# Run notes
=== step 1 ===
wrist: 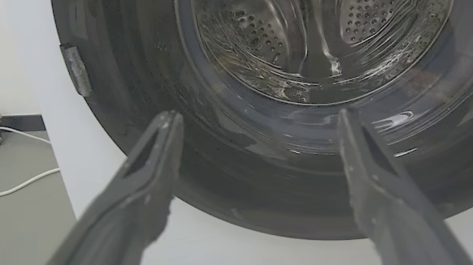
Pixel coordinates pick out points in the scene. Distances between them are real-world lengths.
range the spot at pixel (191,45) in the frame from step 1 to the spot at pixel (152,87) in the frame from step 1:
2.2 inches
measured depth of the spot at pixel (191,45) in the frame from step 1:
15.5 inches
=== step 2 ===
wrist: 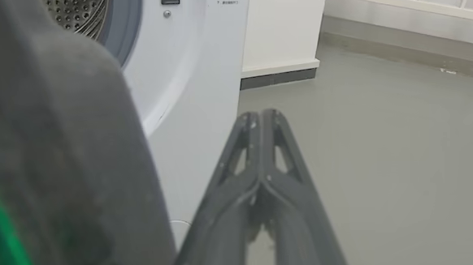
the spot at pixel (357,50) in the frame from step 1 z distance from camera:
16.8 inches
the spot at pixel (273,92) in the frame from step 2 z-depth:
51.7 inches
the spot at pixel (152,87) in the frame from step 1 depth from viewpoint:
15.0 inches
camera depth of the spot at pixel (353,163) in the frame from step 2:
40.4 inches
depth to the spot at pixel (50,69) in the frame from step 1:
15.4 inches
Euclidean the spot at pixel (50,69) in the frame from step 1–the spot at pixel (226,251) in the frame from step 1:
11.7 inches
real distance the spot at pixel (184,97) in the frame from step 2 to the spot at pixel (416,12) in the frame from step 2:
63.5 inches
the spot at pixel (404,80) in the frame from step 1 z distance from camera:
17.0 inches
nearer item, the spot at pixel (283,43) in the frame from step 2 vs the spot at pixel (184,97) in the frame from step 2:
The spot at pixel (184,97) in the frame from step 2
